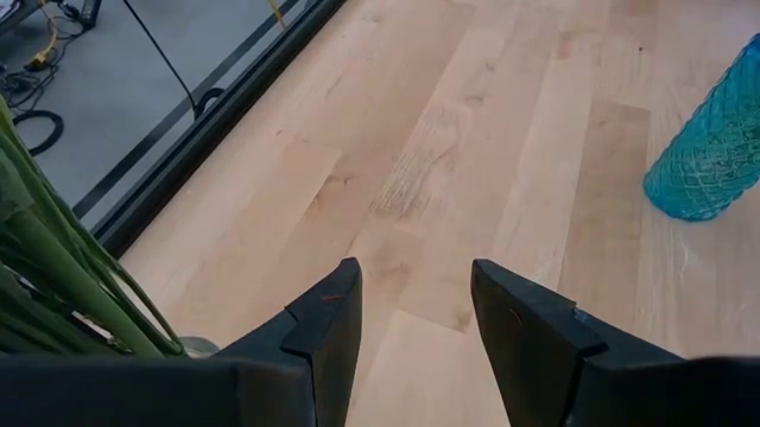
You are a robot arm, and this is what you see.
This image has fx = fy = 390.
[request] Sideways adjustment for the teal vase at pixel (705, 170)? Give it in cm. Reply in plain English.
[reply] To line the gripper up with the teal vase at pixel (705, 170), it needs to move 19.2 centimetres right.
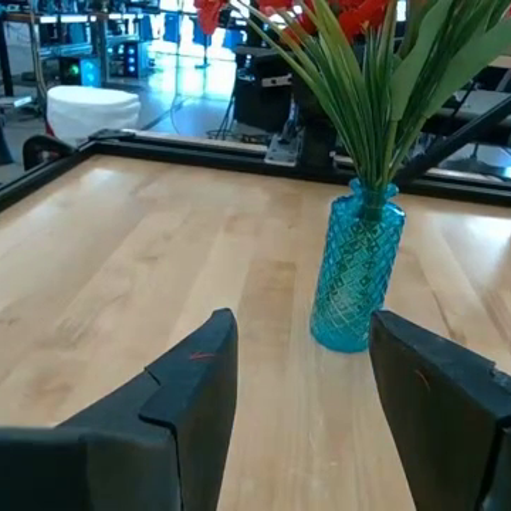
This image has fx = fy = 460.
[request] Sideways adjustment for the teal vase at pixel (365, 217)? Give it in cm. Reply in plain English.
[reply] To line the gripper up with the teal vase at pixel (365, 217), it needs to move 6.2 centimetres right.
